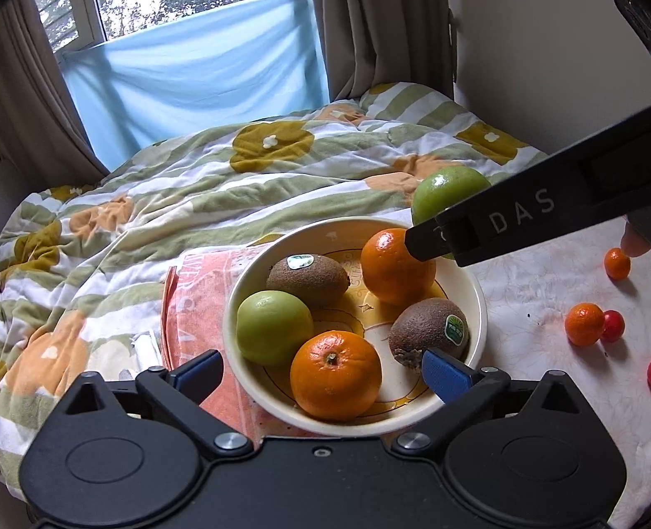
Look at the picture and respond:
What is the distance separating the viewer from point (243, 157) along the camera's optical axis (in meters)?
0.870

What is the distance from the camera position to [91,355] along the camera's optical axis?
1.546 feet

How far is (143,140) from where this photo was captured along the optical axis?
3.956 feet

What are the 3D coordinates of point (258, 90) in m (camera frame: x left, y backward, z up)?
(0.306, -1.252, 0.812)

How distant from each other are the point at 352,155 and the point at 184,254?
48.7 cm

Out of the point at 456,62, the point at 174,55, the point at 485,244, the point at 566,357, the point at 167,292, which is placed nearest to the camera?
the point at 485,244

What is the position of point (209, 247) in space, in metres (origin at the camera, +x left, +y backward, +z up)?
(0.257, -0.651, 0.040)

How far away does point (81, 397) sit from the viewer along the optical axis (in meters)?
0.069

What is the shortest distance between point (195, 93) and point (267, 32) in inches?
16.85

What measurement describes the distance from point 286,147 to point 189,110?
73.4 centimetres

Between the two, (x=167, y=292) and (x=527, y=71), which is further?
(x=527, y=71)

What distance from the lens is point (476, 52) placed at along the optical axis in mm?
999

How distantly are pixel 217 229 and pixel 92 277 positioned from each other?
36.8 centimetres

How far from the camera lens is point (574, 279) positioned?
24.9cm

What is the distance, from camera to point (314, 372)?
0.173 metres

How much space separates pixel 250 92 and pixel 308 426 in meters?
1.446

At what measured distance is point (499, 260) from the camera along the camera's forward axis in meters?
0.280

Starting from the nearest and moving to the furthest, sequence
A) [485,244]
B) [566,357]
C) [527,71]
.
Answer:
[485,244] → [566,357] → [527,71]

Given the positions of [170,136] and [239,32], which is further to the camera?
[170,136]

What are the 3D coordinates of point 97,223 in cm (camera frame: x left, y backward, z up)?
(67.0, -72.9, 13.1)

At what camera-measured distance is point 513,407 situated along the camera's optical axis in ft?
0.251

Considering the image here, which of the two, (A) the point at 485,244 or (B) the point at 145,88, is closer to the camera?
(A) the point at 485,244

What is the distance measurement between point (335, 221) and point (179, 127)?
131.2cm
